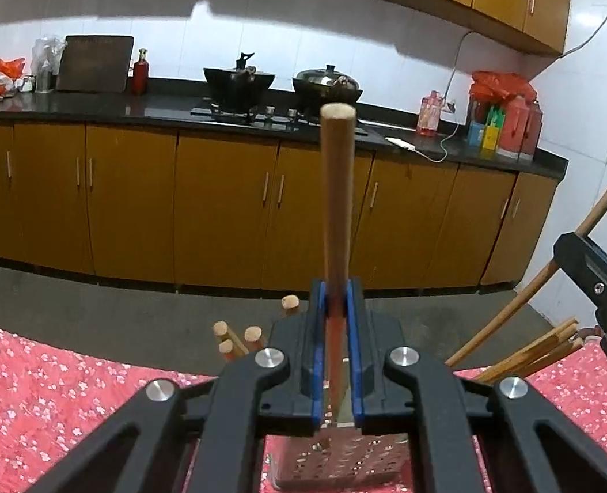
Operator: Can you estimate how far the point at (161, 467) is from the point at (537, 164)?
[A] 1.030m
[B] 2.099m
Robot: [B] 2.099m
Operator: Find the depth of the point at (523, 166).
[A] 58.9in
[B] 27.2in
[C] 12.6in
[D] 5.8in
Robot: [A] 58.9in
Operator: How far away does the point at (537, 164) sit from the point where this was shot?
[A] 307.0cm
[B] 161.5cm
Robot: [B] 161.5cm
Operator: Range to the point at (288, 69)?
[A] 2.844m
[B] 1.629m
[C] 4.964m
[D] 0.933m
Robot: [B] 1.629m
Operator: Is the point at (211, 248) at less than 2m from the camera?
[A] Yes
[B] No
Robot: [A] Yes
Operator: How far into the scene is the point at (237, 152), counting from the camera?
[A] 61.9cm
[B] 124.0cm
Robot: [B] 124.0cm
